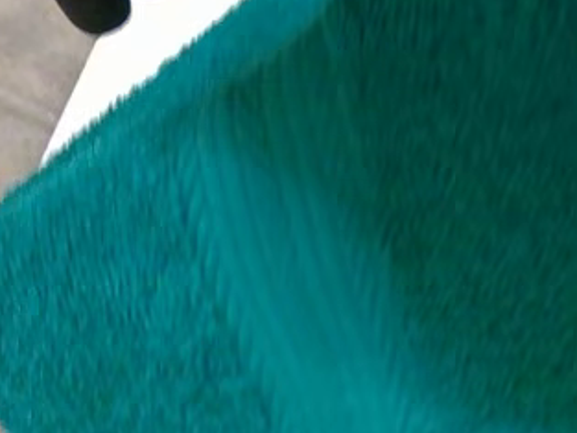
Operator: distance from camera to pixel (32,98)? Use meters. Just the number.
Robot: 0.560
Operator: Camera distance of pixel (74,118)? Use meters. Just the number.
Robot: 0.542
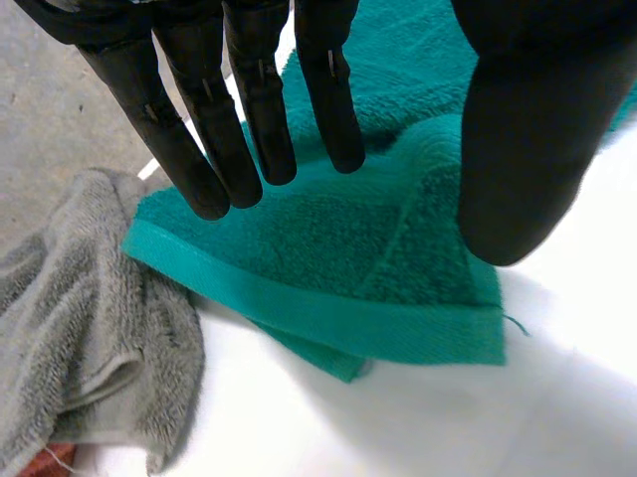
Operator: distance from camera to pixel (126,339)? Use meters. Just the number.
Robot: 0.191
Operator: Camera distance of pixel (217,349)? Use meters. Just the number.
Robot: 0.196
